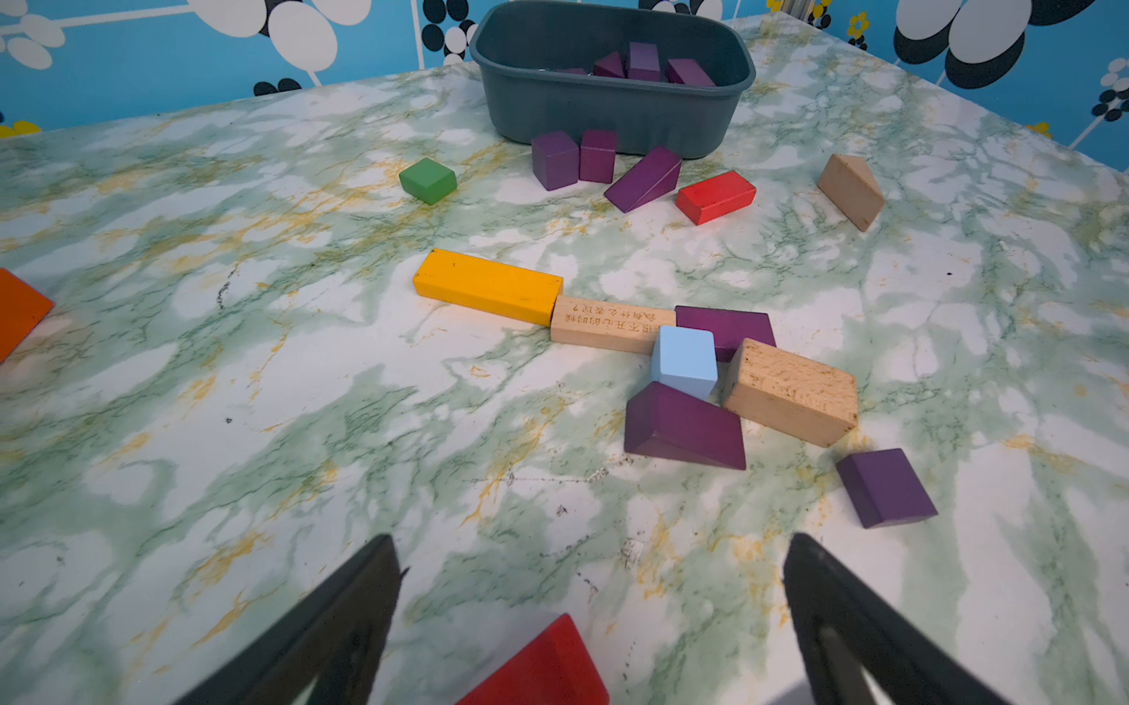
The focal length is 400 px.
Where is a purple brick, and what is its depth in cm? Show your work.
Position in the image: (676, 427)
Edge pixels: (626, 415), (741, 432)
Span in pixels = sqrt((741 - 626)^2 + (432 - 415)^2) = 116 px
Physical span ≈ 6.2 cm
Distance = focal length * physical span / span in pixels = 400 * 6.2 / 116 = 21.4 cm
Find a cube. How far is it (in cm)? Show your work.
Position in the image: (684, 363)
Edge pixels: (652, 357), (717, 367)
Span in pixels = sqrt((717 - 652)^2 + (367 - 357)^2) = 66 px
Physical span ≈ 3.4 cm
Distance = focal length * physical span / span in pixels = 400 * 3.4 / 66 = 20.6 cm
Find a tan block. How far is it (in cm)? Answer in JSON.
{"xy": [782, 390], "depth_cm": 20.2}
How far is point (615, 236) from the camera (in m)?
0.31
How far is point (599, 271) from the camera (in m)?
0.28
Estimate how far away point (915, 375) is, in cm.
24.8
